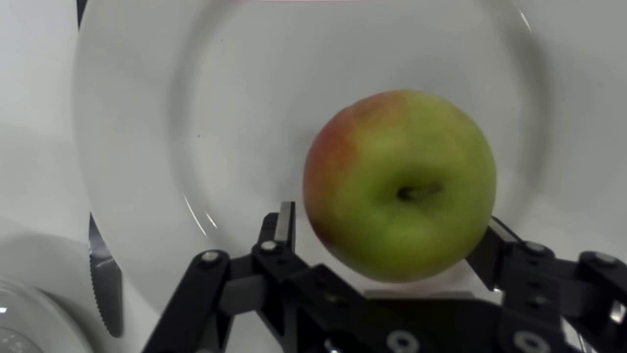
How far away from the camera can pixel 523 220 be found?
16.0 cm

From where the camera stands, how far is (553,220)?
15.7 centimetres

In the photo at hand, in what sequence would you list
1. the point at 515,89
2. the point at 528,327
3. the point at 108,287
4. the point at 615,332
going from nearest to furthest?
1. the point at 528,327
2. the point at 615,332
3. the point at 515,89
4. the point at 108,287

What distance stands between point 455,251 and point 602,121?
9.9 cm

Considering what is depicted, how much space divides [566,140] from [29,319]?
293 millimetres

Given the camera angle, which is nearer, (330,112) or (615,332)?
(615,332)

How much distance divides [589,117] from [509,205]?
0.051 meters

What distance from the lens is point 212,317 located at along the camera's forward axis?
0.089 meters

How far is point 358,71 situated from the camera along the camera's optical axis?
6.46 inches

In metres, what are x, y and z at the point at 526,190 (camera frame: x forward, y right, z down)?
(0.160, 0.104, 0.007)

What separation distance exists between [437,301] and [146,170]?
0.149 m

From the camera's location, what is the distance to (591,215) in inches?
6.09

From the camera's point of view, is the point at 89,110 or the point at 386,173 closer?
the point at 386,173

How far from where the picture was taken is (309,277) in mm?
94

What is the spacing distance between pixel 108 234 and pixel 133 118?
0.198 ft

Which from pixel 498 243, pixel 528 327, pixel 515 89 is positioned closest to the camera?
pixel 528 327

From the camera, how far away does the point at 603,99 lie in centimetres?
15.1

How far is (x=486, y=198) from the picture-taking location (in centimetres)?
12.1

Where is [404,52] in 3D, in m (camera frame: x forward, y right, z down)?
(0.161, 0.046, -0.059)

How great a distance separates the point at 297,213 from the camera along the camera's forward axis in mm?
176

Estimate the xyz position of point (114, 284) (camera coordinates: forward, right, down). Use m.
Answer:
(0.194, -0.112, 0.062)

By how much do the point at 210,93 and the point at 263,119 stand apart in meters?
0.030
